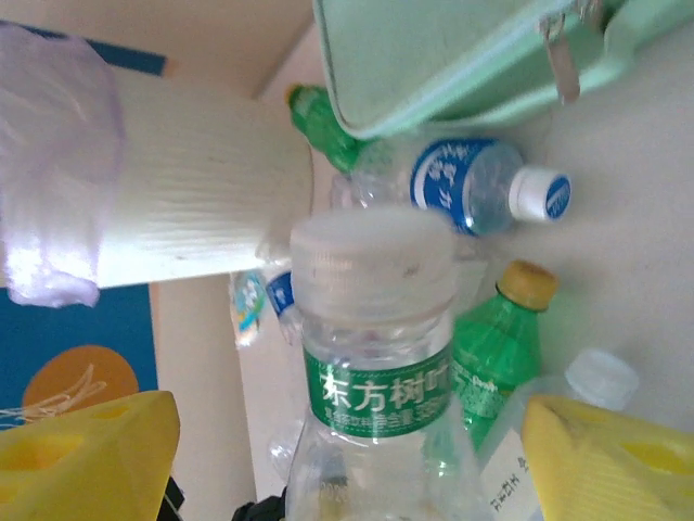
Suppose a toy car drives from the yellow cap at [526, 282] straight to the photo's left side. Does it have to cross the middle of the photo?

yes

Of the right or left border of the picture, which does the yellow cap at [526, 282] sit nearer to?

right

